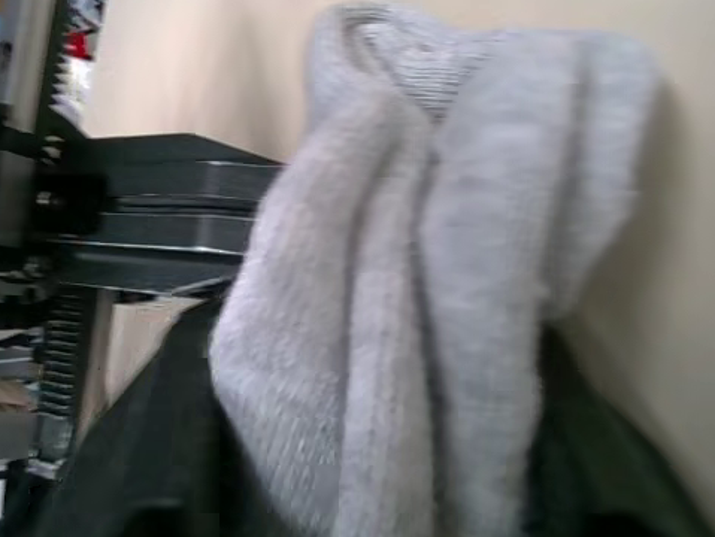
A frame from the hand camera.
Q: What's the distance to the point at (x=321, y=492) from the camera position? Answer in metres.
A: Looks like 0.062 metres.
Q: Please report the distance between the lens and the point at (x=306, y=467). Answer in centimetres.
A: Estimated at 6.1 centimetres.
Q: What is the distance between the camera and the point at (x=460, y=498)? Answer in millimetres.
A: 64 millimetres from the camera.
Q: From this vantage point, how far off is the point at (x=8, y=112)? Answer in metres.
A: Around 0.113 metres.
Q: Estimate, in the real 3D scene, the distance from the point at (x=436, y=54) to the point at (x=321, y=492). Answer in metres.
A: Approximately 0.067 metres.
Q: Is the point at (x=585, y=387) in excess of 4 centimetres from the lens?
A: yes
